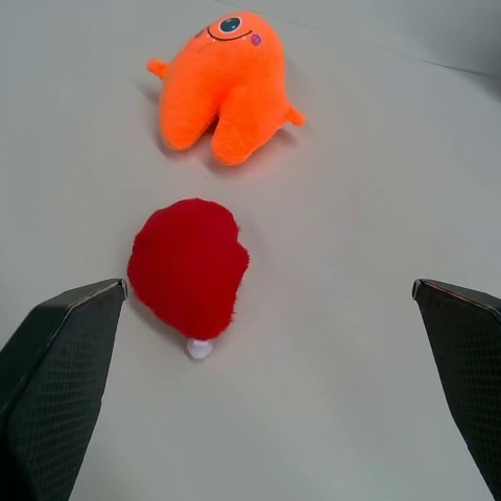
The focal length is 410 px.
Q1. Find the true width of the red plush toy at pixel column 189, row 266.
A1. I'd estimate 65 mm.

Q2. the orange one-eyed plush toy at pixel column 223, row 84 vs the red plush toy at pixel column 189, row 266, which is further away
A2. The orange one-eyed plush toy is further away.

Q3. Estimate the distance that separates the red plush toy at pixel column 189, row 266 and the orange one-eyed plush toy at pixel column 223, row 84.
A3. 134 mm or so.

